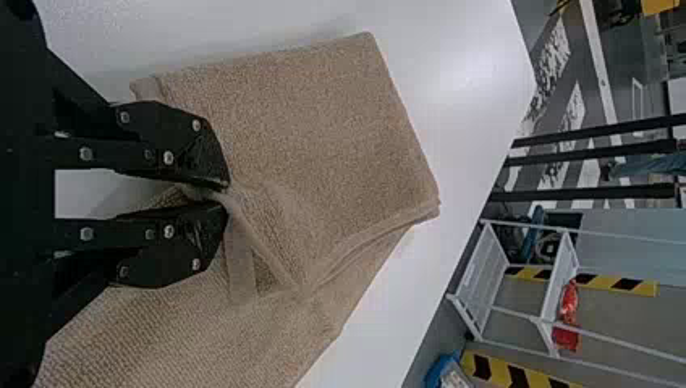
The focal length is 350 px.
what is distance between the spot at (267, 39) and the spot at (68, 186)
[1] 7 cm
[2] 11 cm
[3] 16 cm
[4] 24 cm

3

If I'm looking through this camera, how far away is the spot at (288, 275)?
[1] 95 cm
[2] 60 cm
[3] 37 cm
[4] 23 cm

4

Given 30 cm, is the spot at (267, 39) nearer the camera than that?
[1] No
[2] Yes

2

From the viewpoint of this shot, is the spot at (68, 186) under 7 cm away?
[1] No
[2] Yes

1

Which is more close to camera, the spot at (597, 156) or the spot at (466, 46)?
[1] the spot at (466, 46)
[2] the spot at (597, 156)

1

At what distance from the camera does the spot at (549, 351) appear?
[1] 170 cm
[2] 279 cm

1

